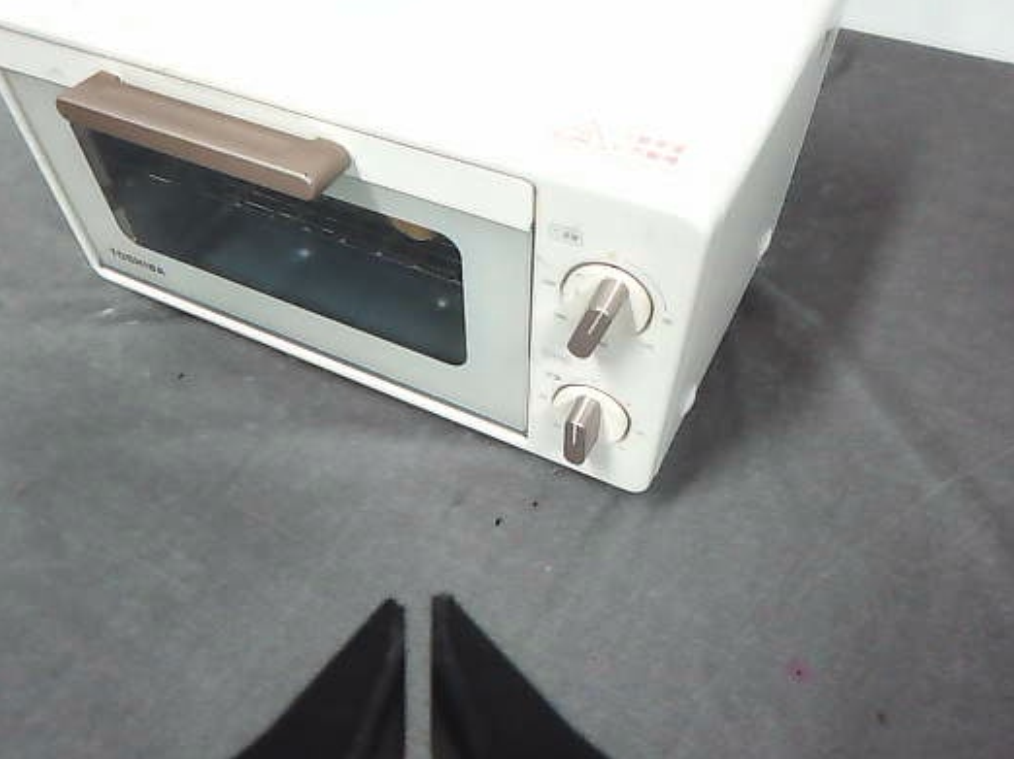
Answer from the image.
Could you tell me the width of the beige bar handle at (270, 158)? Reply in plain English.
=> A gripper closing on the beige bar handle at (270, 158) needs an opening of about 2.3 centimeters.
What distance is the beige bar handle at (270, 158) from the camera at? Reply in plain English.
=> The beige bar handle at (270, 158) sits 35.4 centimeters from the camera.
